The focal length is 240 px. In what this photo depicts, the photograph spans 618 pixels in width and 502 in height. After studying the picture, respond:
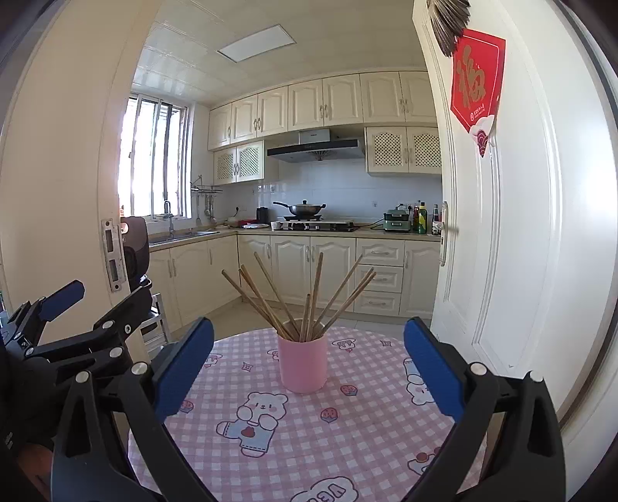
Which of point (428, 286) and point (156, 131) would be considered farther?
point (156, 131)

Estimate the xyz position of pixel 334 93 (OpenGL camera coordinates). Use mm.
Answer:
(241, 1474, -1867)

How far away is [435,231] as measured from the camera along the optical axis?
1.743 metres

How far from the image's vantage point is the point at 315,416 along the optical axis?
0.964 ft

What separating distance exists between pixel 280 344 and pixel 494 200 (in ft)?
1.797

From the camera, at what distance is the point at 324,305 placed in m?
2.142

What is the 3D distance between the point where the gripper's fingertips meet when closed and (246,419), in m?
0.278

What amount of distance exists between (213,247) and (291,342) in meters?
1.902

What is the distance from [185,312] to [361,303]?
1494 mm

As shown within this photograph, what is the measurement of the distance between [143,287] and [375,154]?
2.154 m

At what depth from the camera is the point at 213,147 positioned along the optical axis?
8.218ft

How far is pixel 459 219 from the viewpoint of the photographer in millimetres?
684

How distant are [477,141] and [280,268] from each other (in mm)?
1962

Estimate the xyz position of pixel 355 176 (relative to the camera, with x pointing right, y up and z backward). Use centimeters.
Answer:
(48.5, 76.2, -232.9)

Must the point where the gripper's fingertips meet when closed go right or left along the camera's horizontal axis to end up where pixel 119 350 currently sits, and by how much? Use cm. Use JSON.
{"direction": "left", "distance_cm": 8.5}

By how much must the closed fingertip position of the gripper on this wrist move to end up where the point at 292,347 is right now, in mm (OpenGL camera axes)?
(-24, -105, -202)

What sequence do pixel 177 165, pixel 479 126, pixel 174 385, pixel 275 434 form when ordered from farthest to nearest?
pixel 177 165 > pixel 479 126 > pixel 275 434 > pixel 174 385

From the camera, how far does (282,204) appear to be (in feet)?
8.268

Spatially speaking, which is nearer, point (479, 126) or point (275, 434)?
point (275, 434)

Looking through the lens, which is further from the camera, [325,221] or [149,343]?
[325,221]

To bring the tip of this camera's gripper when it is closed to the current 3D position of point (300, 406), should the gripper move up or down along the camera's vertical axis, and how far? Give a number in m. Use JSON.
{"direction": "down", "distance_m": 0.206}

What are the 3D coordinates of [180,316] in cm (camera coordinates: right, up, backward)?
(-103.4, -52.8, -168.3)

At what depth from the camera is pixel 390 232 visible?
6.389ft

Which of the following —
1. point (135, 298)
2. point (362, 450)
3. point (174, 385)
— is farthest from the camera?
point (362, 450)

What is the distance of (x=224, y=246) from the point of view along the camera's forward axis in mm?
2189

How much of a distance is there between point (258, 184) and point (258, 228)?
712mm

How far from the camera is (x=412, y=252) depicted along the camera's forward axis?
1746mm
